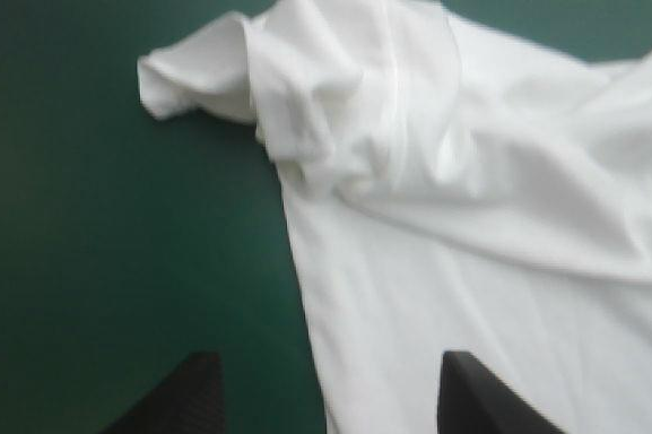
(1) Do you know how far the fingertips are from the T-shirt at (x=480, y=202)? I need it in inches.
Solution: 7
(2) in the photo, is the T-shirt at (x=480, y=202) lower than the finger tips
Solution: no
